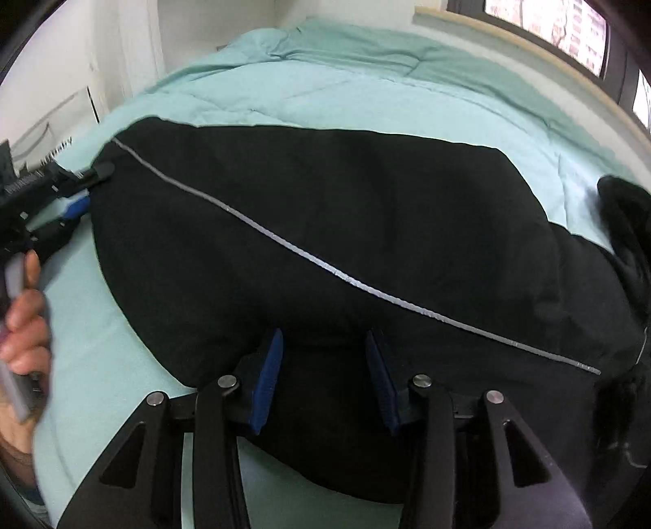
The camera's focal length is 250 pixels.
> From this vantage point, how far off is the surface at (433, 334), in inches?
4 inches
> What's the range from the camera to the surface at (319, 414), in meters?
0.09 meters
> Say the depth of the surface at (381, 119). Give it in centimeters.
20 centimeters
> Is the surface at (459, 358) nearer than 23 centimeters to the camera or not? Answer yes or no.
yes
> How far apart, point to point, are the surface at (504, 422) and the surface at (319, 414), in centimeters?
7 centimeters
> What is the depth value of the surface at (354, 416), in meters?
0.10 meters
